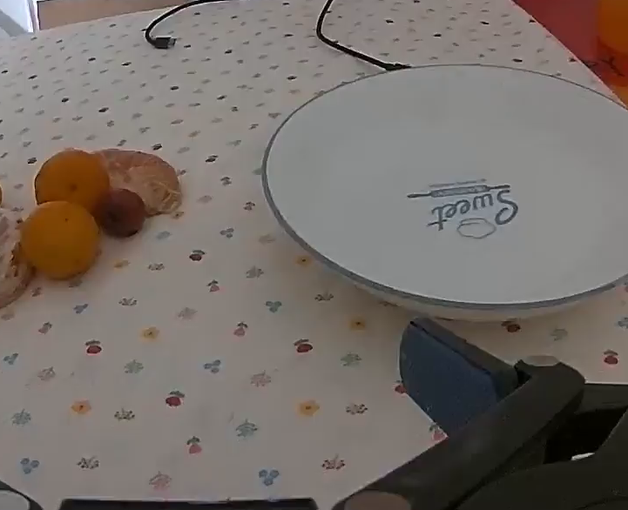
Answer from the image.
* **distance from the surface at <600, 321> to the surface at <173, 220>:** 226 millimetres
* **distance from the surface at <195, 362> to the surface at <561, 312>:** 163 millimetres
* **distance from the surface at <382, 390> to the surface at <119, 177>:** 202 millimetres
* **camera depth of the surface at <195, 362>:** 271 millimetres
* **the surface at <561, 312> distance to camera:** 280 millimetres
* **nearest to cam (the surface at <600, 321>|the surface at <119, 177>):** the surface at <600, 321>
